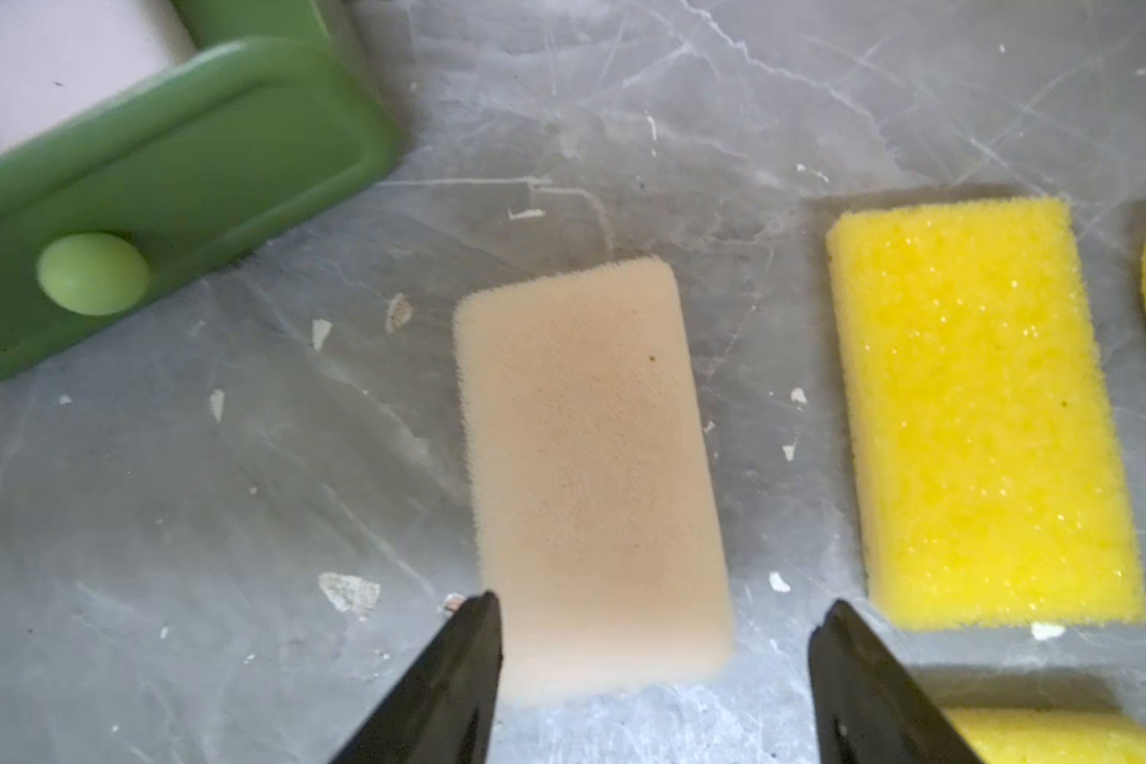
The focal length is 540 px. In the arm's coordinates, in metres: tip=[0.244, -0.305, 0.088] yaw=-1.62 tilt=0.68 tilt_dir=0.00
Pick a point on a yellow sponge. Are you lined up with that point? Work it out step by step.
Yellow sponge: at (982, 407)
Spot straight below the gripper: (653, 561)
Error right in the picture ~ 0.096 m
Error up in the picture ~ 0.040 m
Picture right, in the arm's axes = (cos(yaw), sin(yaw)) = (cos(-1.62), sin(-1.62)) = (-0.049, -0.999)
Picture up, in the arm's axes = (-sin(yaw), cos(yaw)) = (0.999, -0.049)
Move = error right * picture right + error up * picture up = 0.096 * (-0.049, -0.999) + 0.040 * (0.999, -0.049) = (0.035, -0.098) m
Target = tip + move = (0.244, -0.305) + (0.035, -0.098) = (0.279, -0.403) m
Distance to move = sqrt(0.035**2 + (-0.098)**2) = 0.104 m
Lined up (within 0.02 m)? 0.104 >= 0.02, so no
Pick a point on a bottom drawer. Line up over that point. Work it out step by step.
Bottom drawer: at (143, 188)
Spot straight below the gripper: (653, 561)
Error right in the picture ~ -0.151 m
Error up in the picture ~ 0.100 m
Picture right, in the arm's axes = (cos(yaw), sin(yaw)) = (cos(-1.62), sin(-1.62)) = (-0.049, -0.999)
Picture up, in the arm's axes = (-sin(yaw), cos(yaw)) = (0.999, -0.049)
Move = error right * picture right + error up * picture up = -0.151 * (-0.049, -0.999) + 0.100 * (0.999, -0.049) = (0.107, 0.146) m
Target = tip + move = (0.244, -0.305) + (0.107, 0.146) = (0.351, -0.159) m
Distance to move = sqrt(0.107**2 + 0.146**2) = 0.181 m
Already lined up (within 0.02 m)? 0.181 >= 0.02, so no
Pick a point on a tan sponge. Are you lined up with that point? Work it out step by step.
Tan sponge: at (589, 475)
Spot straight below the gripper: (653, 561)
Error right in the picture ~ -0.019 m
Error up in the picture ~ 0.022 m
Picture right, in the arm's axes = (cos(yaw), sin(yaw)) = (cos(-1.62), sin(-1.62)) = (-0.049, -0.999)
Picture up, in the arm's axes = (-sin(yaw), cos(yaw)) = (0.999, -0.049)
Move = error right * picture right + error up * picture up = -0.019 * (-0.049, -0.999) + 0.022 * (0.999, -0.049) = (0.023, 0.018) m
Target = tip + move = (0.244, -0.305) + (0.023, 0.018) = (0.267, -0.287) m
Distance to move = sqrt(0.023**2 + 0.018**2) = 0.029 m
Lined up (within 0.02 m)? 0.029 >= 0.02, so no
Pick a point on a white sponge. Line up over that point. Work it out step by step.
White sponge: at (49, 34)
Spot straight below the gripper: (653, 561)
Error right in the picture ~ -0.209 m
Error up in the picture ~ 0.161 m
Picture right, in the arm's axes = (cos(yaw), sin(yaw)) = (cos(-1.62), sin(-1.62)) = (-0.049, -0.999)
Picture up, in the arm's axes = (-sin(yaw), cos(yaw)) = (0.999, -0.049)
Move = error right * picture right + error up * picture up = -0.209 * (-0.049, -0.999) + 0.161 * (0.999, -0.049) = (0.171, 0.201) m
Target = tip + move = (0.244, -0.305) + (0.171, 0.201) = (0.415, -0.104) m
Distance to move = sqrt(0.171**2 + 0.201**2) = 0.264 m
Already lined up (within 0.02 m)? 0.264 >= 0.02, so no
